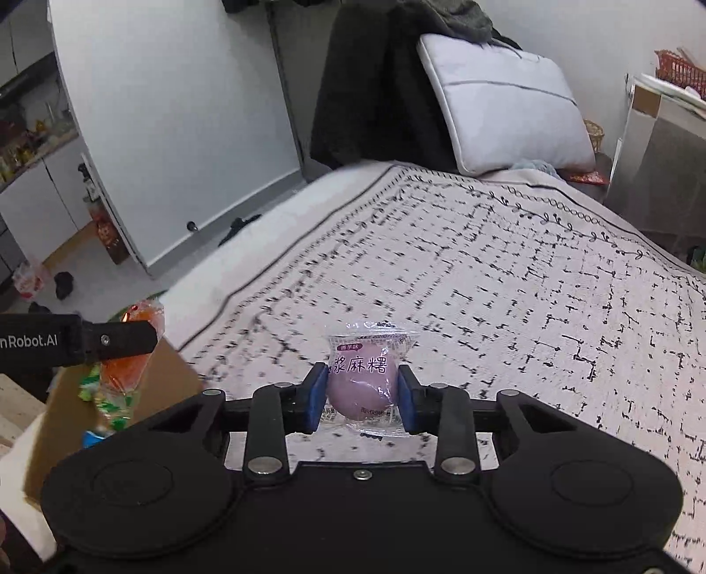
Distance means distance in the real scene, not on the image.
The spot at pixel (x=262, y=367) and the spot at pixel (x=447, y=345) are 18.3 cm apart.
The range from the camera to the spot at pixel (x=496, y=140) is 45.9 cm.
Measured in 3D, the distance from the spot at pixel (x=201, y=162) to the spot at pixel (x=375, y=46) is 102.9 cm.
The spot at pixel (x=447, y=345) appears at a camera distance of 29.9 cm.
